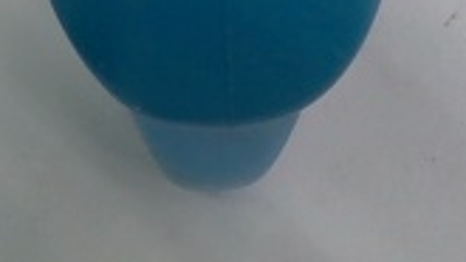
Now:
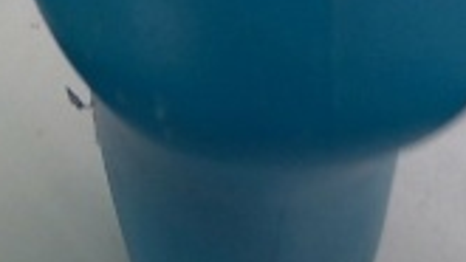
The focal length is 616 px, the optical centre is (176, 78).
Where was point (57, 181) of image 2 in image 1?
hidden
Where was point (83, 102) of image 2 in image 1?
out of view
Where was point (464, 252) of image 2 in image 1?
[400, 71]
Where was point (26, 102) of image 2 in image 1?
out of view
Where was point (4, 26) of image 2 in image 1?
out of view
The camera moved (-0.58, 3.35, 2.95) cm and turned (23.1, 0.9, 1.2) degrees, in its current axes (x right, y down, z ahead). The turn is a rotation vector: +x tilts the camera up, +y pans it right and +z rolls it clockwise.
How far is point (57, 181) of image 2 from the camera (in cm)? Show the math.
Match in image 1: hidden, so can't triangulate
Depth ≈ 20.7 cm
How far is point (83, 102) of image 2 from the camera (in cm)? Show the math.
Match in image 1: out of view, so can't triangulate
Depth ≈ 22.6 cm
